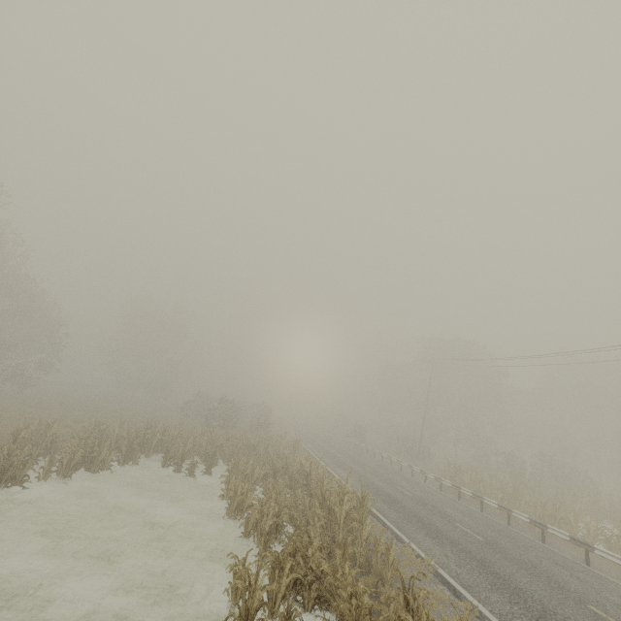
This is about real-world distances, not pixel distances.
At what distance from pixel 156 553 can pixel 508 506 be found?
61.3 ft

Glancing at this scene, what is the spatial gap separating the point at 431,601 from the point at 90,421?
2739cm

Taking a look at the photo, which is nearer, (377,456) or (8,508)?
(8,508)

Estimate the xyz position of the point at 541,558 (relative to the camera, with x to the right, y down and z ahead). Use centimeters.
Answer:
(893, 956, 1198)

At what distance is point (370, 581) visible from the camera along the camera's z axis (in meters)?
8.39

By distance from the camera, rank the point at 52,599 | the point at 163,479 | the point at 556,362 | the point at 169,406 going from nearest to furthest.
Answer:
the point at 52,599
the point at 163,479
the point at 556,362
the point at 169,406

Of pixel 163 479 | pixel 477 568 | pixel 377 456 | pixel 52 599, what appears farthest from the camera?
pixel 377 456

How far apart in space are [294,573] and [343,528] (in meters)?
3.97

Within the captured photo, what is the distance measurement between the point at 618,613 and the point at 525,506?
13181mm

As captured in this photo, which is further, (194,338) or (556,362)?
(194,338)

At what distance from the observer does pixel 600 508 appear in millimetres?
21984

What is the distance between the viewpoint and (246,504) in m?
12.6

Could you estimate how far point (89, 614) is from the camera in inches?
277

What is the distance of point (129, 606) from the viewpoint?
7.48 m

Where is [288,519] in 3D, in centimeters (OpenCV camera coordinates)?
(-87, 829, 1231)

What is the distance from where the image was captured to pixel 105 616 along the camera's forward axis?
7.06 meters

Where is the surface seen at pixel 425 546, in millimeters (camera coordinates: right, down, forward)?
(4235, 8703, 11438)

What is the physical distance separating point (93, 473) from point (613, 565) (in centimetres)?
2354

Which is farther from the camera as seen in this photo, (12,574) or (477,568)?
(477,568)

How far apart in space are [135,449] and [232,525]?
8366 millimetres

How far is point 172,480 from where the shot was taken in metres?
16.9

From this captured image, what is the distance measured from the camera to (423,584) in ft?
30.0
